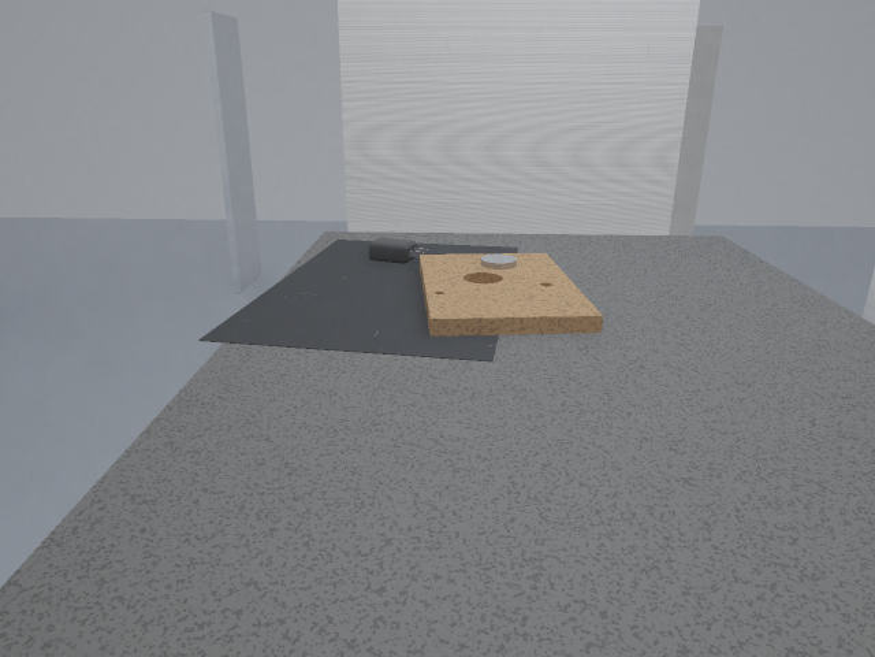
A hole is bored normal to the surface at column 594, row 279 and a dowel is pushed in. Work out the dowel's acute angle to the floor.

90 deg

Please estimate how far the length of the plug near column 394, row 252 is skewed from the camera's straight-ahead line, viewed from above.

69 deg

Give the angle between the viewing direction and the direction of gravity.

69 deg

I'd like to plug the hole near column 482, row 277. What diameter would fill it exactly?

36 millimetres

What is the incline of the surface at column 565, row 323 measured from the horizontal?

88 deg

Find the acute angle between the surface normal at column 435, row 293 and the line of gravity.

1 deg

